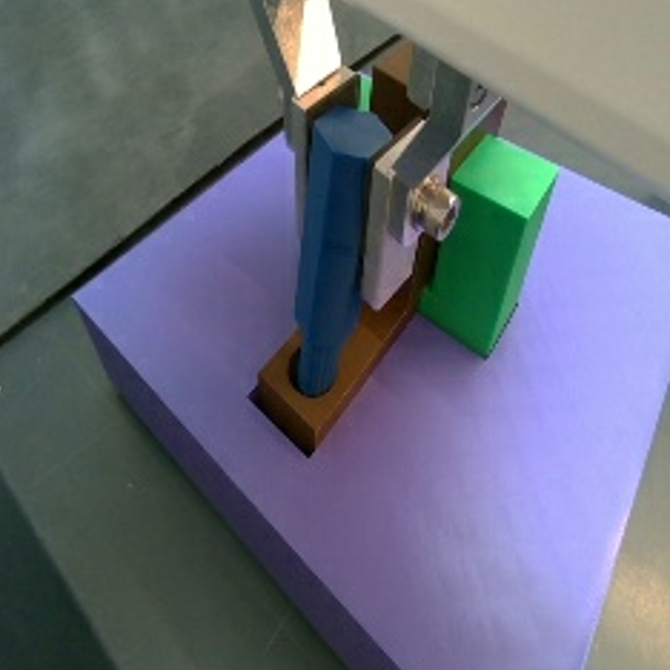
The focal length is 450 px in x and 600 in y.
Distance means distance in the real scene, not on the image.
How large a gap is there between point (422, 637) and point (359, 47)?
42.6cm

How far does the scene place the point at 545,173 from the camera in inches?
6.59

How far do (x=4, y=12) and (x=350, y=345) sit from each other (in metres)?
0.277

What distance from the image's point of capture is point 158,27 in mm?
330

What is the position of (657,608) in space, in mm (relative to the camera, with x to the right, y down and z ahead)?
(136, 87, 191)

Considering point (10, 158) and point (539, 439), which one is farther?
point (10, 158)

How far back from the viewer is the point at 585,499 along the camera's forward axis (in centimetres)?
16.0

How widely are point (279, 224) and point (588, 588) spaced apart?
18.0cm

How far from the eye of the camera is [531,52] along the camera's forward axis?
0.212 ft

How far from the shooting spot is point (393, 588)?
0.144m

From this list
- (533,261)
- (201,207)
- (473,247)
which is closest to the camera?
(473,247)

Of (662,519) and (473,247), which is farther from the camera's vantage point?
(662,519)

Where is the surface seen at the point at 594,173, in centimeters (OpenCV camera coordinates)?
(20.7, -9.7, 36.1)

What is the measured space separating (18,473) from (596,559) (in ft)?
0.848

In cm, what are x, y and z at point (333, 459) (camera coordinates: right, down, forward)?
(-0.1, 3.5, 16.8)

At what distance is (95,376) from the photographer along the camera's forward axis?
10.00 inches

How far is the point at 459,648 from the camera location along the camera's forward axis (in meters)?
0.135

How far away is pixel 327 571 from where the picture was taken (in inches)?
5.78

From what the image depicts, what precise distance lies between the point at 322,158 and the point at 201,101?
26.7 centimetres

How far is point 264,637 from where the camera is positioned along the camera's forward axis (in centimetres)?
18.4

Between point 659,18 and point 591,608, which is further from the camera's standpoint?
point 591,608

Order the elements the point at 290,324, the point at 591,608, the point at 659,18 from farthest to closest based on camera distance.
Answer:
the point at 290,324 → the point at 591,608 → the point at 659,18

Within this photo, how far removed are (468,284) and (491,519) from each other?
0.068 m
